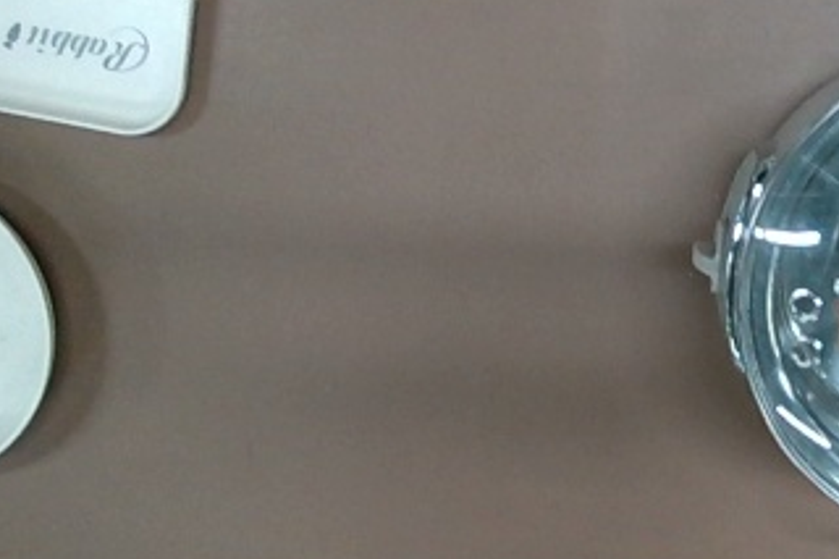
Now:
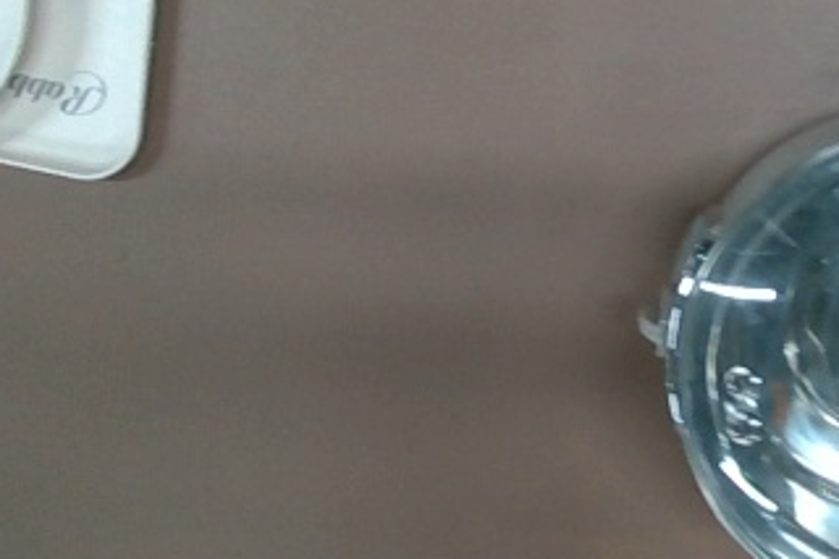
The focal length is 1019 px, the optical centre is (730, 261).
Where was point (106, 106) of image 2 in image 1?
[148, 62]
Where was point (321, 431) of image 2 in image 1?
[364, 387]
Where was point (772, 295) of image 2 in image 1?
[822, 231]
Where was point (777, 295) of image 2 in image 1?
[827, 232]
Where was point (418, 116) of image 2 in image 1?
[462, 66]
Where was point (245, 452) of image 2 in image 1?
[287, 410]
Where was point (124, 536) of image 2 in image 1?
[165, 499]
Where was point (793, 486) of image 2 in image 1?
out of view
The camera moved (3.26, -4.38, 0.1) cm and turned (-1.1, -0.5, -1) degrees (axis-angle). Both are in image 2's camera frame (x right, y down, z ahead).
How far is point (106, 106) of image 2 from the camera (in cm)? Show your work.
Same point in image 1: (148, 62)
Lens distortion: small
Without the rotation = (148, 62) rotated by (1.1, 0.5, 1) degrees = (161, 33)
Shift in y = 33 − 106 = -73 px
Pixels from centre = 33 − 261 = -228 px
Depth = (focal length × move down − pixels from centre × move ahead) ÷ shift = (1019 × (-4.38) − (-228) × 0.1) ÷ (-73) = (-4463.22 − (-22.8)) ÷ (-73) = -4440.42 ÷ (-73) = 60.8 cm
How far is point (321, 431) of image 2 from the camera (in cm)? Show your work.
Same point in image 1: (364, 387)
Lens distortion: small
Without the rotation = (364, 387) rotated by (1.1, 0.5, 1) degrees = (373, 361)
Shift in y = 361 − 431 = -70 px
Pixels from centre = 361 − 261 = 100 px
Depth = (focal length × move down − pixels from centre × move ahead) ÷ shift = (1019 × (-4.38) − 100 × 0.1) ÷ (-70) = (-4463.22 − 10) ÷ (-70) = -4473.22 ÷ (-70) = 63.9 cm
